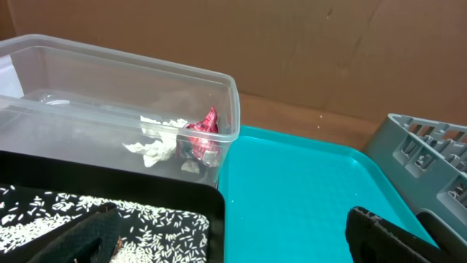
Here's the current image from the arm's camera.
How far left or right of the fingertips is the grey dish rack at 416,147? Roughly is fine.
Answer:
31 cm right, roughly.
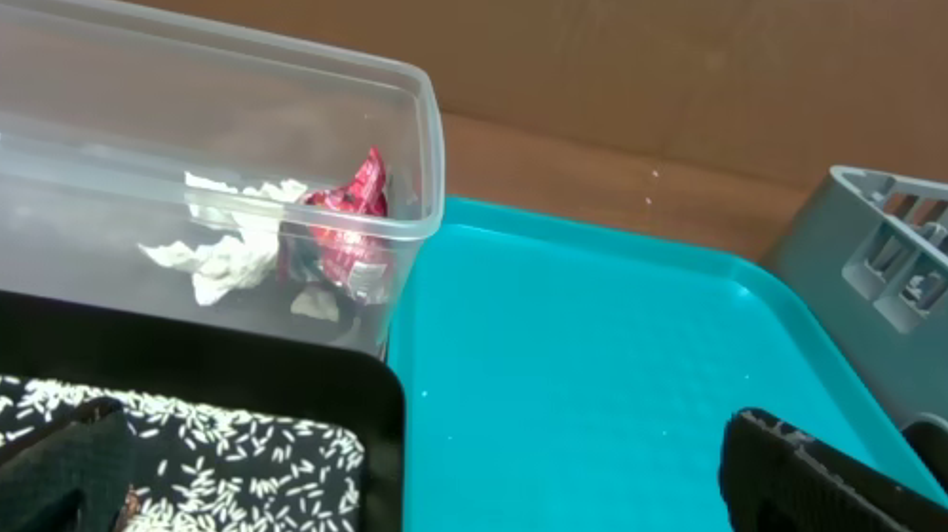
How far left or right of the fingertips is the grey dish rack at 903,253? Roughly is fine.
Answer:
31 cm right, roughly.
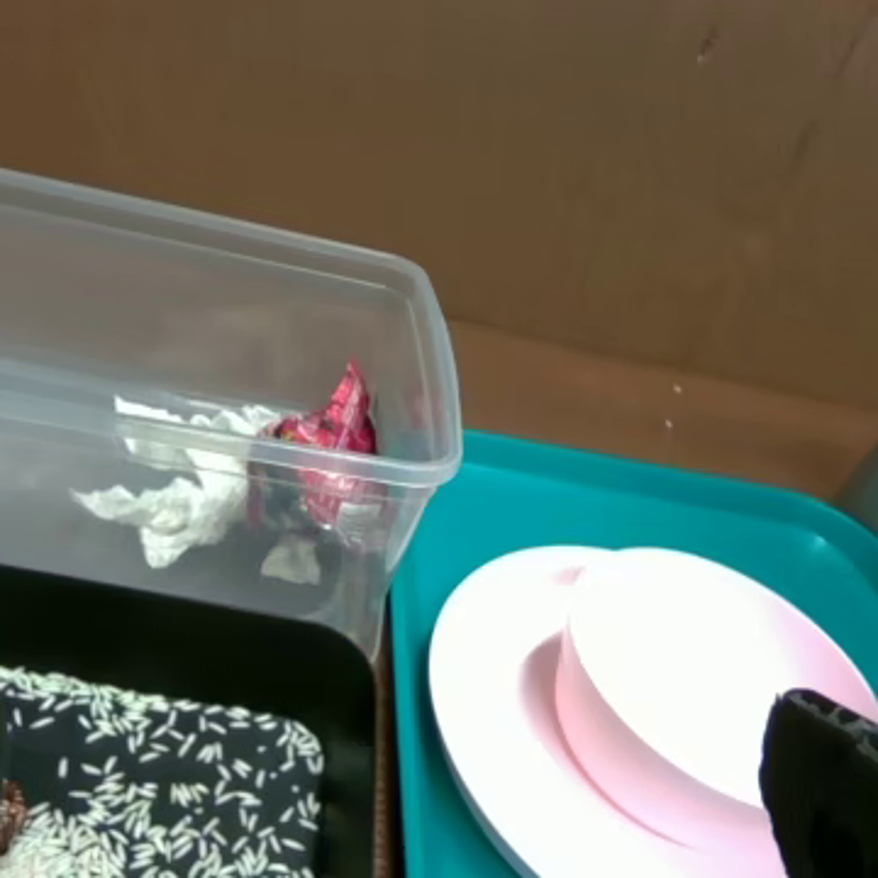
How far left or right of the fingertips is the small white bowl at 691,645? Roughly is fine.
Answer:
12 cm right, roughly.
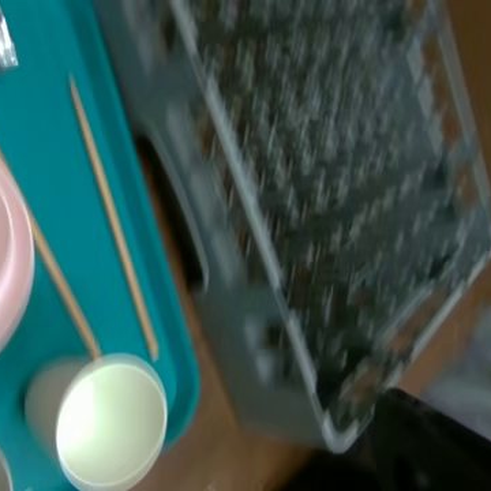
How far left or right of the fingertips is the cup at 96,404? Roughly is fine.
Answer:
5 cm left, roughly.
